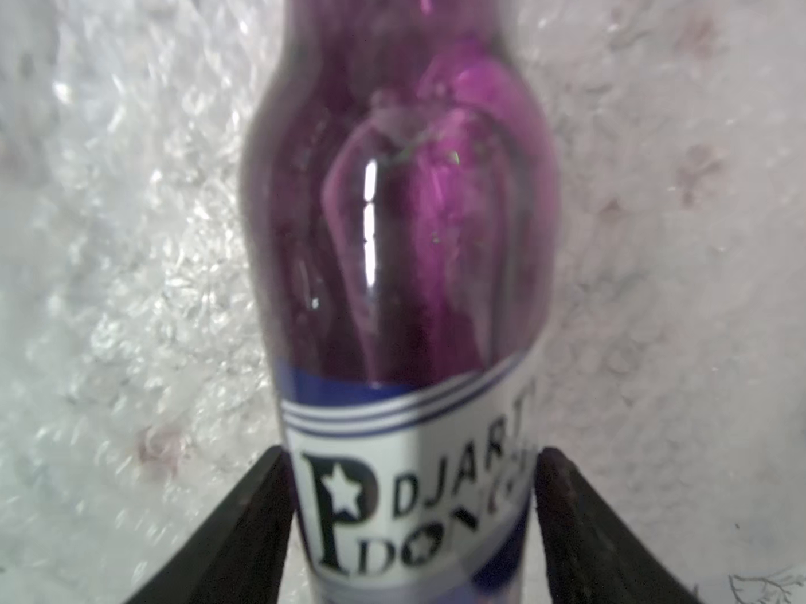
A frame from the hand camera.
<question>Swinging the camera right or left would put the bubble wrap at <745, 58> farther from the centre of view. Which is it?
Options: left | right</question>
<answer>left</answer>
<question>Which half of the frame is the worse place to drop a tool that must not touch the part of the bubble wrap at <745, 58>, right or left?
Options: left | right</question>
<answer>right</answer>
